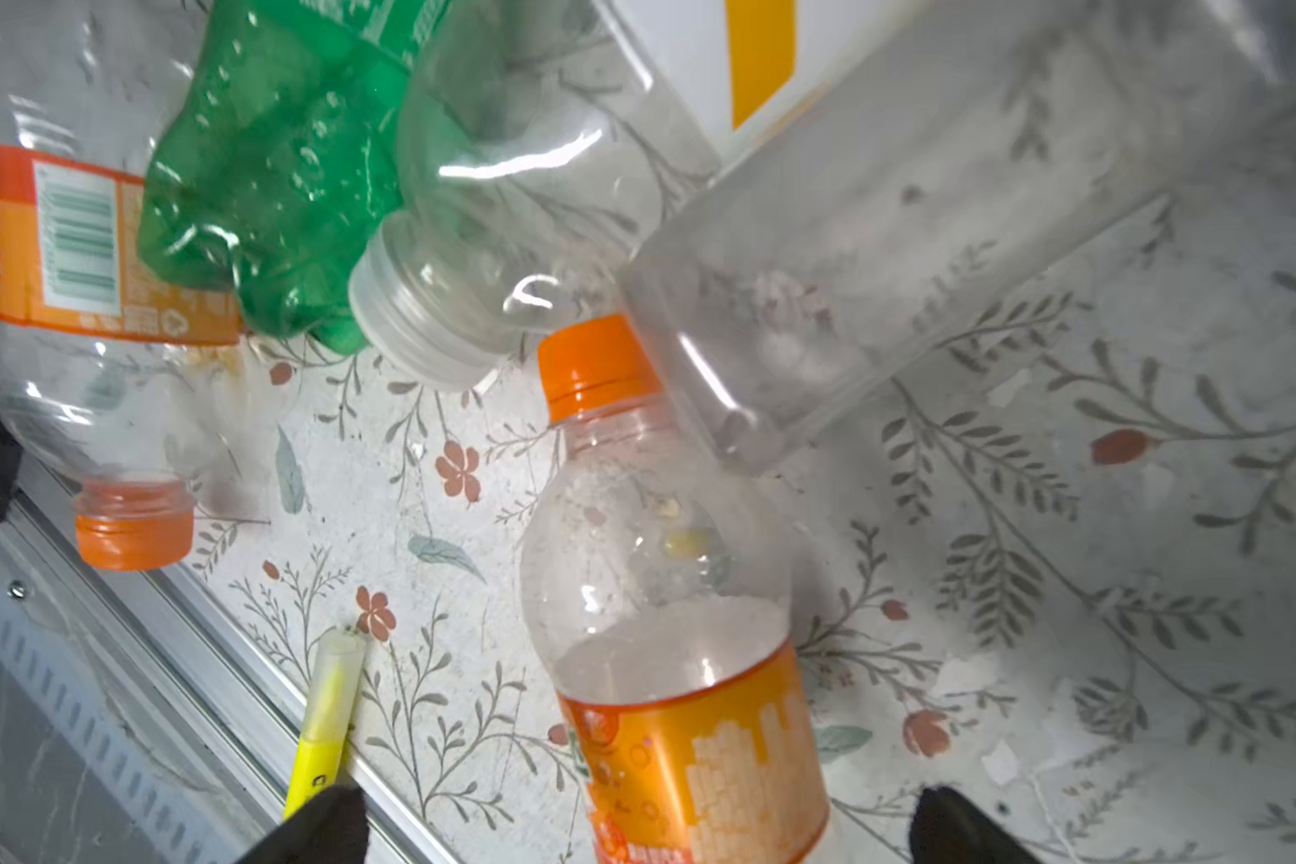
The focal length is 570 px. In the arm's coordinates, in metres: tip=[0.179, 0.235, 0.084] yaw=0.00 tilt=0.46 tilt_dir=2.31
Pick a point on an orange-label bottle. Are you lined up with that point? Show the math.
Orange-label bottle: at (700, 768)
Going straight down, the gripper lands at: (661, 764)
Offset right in the picture ≈ 0.007 m
Offset up in the picture ≈ -0.001 m
Picture right, in the arm's axes = (cos(yaw), sin(yaw)) = (cos(0.00), sin(0.00)) = (1.000, 0.000)
Picture up, in the arm's axes = (-sin(yaw), cos(yaw)) = (0.000, 1.000)
Move = offset right × picture right + offset up × picture up = 0.007 × (1.000, 0.000) + (-0.001) × (0.000, 1.000) = (0.007, -0.001) m
Goal = tip + move = (0.179, 0.235) + (0.007, -0.001) = (0.186, 0.234) m
Distance to move = √(0.007² + (-0.001)²) = 0.007 m
Lined up (within 0.02 m)? 0.007 < 0.02, so yes
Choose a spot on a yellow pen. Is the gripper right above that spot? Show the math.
Yellow pen: at (340, 656)
Going straight down, the gripper lands at: (661, 764)
Offset right in the picture ≈ -0.132 m
Offset up in the picture ≈ -0.017 m (as if seen from straight overhead; perspective puts the point's pixel above the landing spot)
Picture right, in the arm's axes = (cos(yaw), sin(yaw)) = (cos(0.00), sin(0.00)) = (1.000, 0.000)
Picture up, in the arm's axes = (-sin(yaw), cos(yaw)) = (0.000, 1.000)
Move = offset right × picture right + offset up × picture up = -0.132 × (1.000, 0.000) + (-0.017) × (0.000, 1.000) = (-0.132, -0.017) m
Goal = tip + move = (0.179, 0.235) + (-0.132, -0.017) = (0.047, 0.218) m
Distance to move = √((-0.132)² + (-0.017)²) = 0.133 m
Lined up (within 0.02 m)? 0.133 ≥ 0.02, so no
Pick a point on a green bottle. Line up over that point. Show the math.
Green bottle: at (272, 181)
Going straight down, the gripper lands at: (661, 764)
Offset right in the picture ≈ -0.100 m
Offset up in the picture ≈ 0.114 m
Picture right, in the arm's axes = (cos(yaw), sin(yaw)) = (cos(0.00), sin(0.00)) = (1.000, 0.000)
Picture up, in the arm's axes = (-sin(yaw), cos(yaw)) = (0.000, 1.000)
Move = offset right × picture right + offset up × picture up = -0.100 × (1.000, 0.000) + 0.114 × (0.000, 1.000) = (-0.100, 0.114) m
Goal = tip + move = (0.179, 0.235) + (-0.100, 0.114) = (0.079, 0.349) m
Distance to move = √((-0.100)² + 0.114²) = 0.152 m
Lined up to begin with (within 0.02 m)? 0.152 ≥ 0.02, so no
